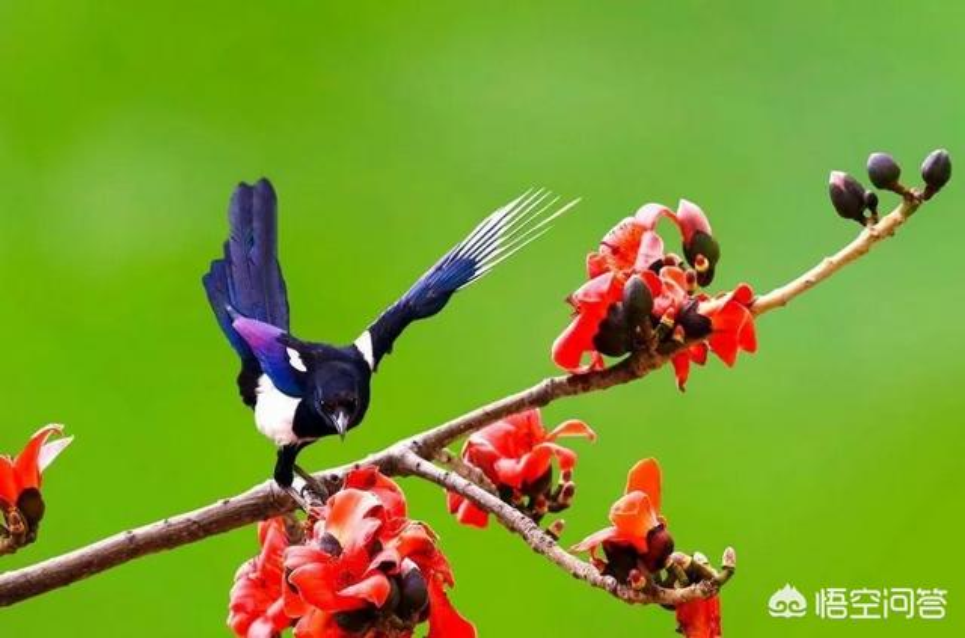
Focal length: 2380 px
(1) How about the cluster of red flowers at pixel (656, 297), does it exceed 6.4 centimetres across?
[a] No
[b] Yes
Solution: b
(2) please estimate depth for the black and white magpie at pixel (329, 370)
[a] 188 centimetres
[b] 114 centimetres
[c] 309 centimetres
Solution: a
(3) How long is the brown branch at pixel (552, 546), as best you can tell?
[a] 36 centimetres
[b] 25 centimetres
Solution: b
(4) What's the z-distance of the brown branch at pixel (552, 546) from the camera?
[a] 323 centimetres
[b] 606 centimetres
[c] 173 centimetres
Solution: c
